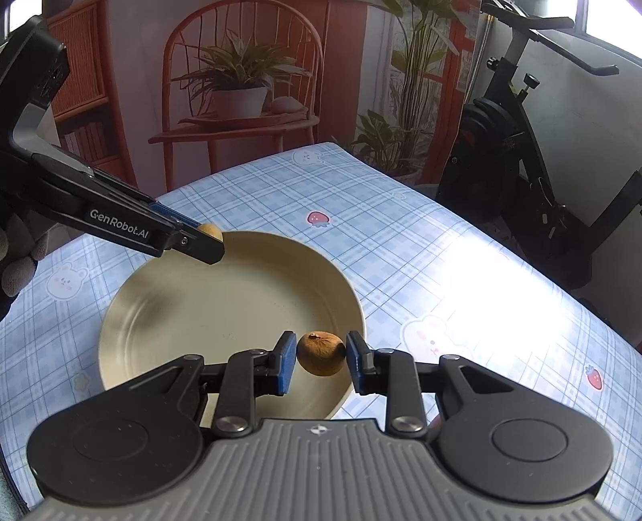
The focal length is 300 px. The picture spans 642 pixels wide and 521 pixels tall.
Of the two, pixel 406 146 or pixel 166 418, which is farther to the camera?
pixel 406 146

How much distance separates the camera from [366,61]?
672mm

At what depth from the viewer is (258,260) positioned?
0.853 ft

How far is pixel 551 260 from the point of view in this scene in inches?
27.48

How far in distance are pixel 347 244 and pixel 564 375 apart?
25.6cm

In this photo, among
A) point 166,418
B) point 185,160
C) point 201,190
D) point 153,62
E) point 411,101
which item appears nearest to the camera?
point 166,418

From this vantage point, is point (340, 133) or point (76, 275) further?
point (340, 133)

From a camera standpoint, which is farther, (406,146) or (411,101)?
(406,146)

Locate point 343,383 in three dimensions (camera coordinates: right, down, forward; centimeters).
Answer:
(1.4, 7.1, 17.1)

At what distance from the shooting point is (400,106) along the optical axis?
2.586ft

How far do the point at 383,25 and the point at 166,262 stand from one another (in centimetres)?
79.5

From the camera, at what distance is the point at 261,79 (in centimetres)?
63.6

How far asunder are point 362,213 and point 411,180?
2.408 ft

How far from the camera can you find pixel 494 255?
308 millimetres

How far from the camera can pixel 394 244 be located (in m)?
0.31

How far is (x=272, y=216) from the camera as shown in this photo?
0.33 m

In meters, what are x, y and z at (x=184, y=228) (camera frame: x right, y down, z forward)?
(-0.081, -0.022, 0.168)

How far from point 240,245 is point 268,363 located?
0.589ft

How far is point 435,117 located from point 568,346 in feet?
2.76

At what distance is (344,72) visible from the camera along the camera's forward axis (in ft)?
2.24

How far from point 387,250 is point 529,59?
1.20 m

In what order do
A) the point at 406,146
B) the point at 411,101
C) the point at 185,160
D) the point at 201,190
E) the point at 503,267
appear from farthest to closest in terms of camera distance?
the point at 406,146 → the point at 411,101 → the point at 185,160 → the point at 201,190 → the point at 503,267

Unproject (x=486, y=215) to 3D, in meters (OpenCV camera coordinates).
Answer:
(0.611, -0.183, 0.963)
